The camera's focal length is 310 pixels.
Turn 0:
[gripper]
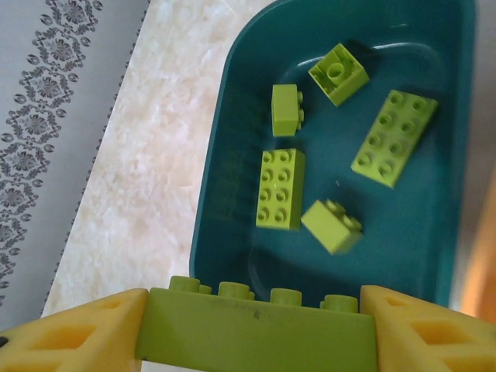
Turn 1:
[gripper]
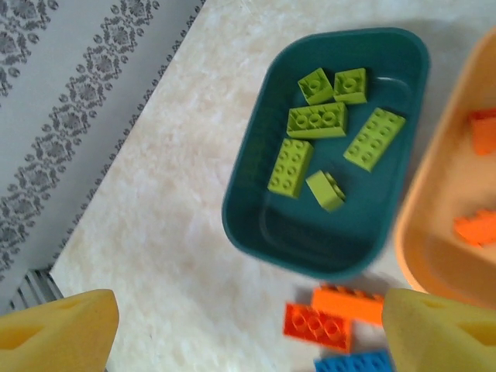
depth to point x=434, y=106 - 0.307 m
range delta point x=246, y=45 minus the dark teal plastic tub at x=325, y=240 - 0.151 m
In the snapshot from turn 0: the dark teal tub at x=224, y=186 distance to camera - 0.246 m
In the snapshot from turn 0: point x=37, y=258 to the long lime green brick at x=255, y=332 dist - 0.582 m
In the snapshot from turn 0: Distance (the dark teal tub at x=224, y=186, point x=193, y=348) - 0.173 m
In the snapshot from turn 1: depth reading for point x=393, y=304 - 0.088 m
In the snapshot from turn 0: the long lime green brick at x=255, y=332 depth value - 0.079 m
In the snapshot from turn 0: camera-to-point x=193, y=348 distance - 0.079 m
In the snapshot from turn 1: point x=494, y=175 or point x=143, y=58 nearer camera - Point x=494, y=175
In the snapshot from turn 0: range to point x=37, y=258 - 0.523 m
